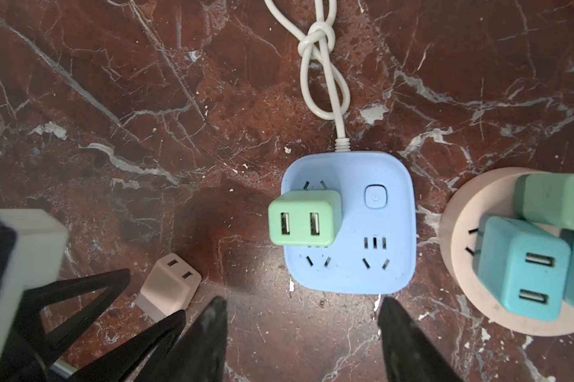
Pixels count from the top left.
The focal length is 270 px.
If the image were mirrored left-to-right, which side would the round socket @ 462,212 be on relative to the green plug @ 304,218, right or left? left
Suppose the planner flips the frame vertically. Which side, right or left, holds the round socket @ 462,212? right
